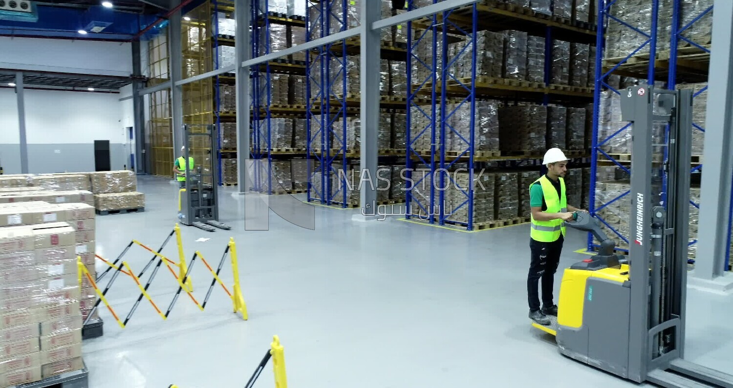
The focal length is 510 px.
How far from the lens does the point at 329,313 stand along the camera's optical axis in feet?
17.5

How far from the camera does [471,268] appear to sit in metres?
7.12

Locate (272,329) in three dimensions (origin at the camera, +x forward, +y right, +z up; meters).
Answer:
(4.91, -0.90, -1.29)

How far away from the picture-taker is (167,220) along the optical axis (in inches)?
466

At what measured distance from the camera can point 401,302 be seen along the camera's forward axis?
5.67 m

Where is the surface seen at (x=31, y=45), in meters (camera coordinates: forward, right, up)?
(25.83, -16.86, 7.48)

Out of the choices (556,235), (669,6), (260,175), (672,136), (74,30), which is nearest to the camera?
(672,136)

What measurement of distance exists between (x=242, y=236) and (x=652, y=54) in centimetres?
725

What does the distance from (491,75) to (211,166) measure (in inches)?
227

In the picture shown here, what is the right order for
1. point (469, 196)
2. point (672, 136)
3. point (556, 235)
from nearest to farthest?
1. point (672, 136)
2. point (556, 235)
3. point (469, 196)

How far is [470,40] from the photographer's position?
9664 mm

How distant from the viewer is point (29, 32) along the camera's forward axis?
2552cm

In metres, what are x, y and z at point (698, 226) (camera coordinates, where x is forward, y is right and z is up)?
(6.32, 4.08, -0.41)

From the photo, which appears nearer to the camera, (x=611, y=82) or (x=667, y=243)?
(x=667, y=243)

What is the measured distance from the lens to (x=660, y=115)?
365cm

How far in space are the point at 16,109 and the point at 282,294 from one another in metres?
28.5

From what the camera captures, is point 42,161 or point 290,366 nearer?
point 290,366

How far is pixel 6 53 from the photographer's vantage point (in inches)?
1001

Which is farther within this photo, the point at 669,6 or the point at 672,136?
the point at 669,6

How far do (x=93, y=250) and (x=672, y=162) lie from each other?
5.05 m

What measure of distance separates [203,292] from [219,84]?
14493mm

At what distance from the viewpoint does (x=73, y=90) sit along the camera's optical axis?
2905cm

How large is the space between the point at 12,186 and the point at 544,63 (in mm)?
11325
